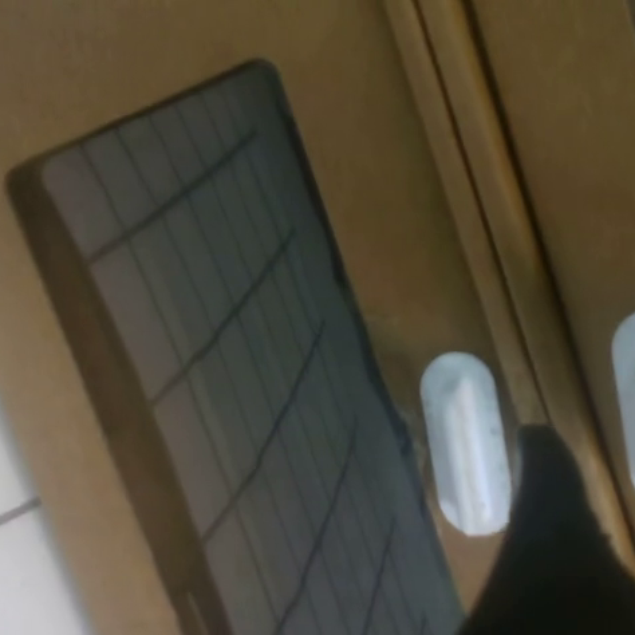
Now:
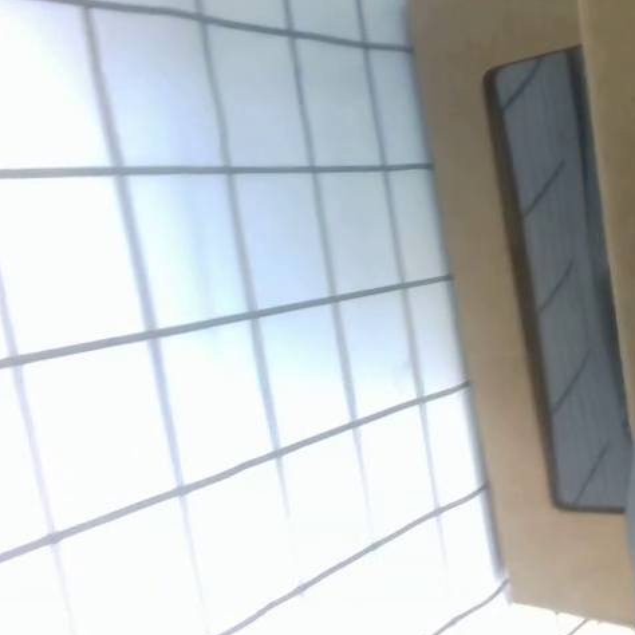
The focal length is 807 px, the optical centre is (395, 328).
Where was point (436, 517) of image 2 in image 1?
out of view
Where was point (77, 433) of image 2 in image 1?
out of view
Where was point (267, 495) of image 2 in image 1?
out of view
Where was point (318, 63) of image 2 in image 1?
out of view
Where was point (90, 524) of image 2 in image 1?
out of view
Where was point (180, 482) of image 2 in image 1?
out of view
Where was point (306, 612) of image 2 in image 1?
out of view
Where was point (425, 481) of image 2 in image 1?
out of view
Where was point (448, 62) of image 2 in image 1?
out of view
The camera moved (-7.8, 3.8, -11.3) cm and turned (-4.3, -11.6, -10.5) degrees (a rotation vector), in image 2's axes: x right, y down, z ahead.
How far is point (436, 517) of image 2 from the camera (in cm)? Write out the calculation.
In image 1: out of view, so can't triangulate
Depth by eye ~ 34.4 cm
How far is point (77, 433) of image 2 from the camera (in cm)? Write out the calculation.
In image 1: out of view, so can't triangulate
Depth by eye ~ 22.7 cm
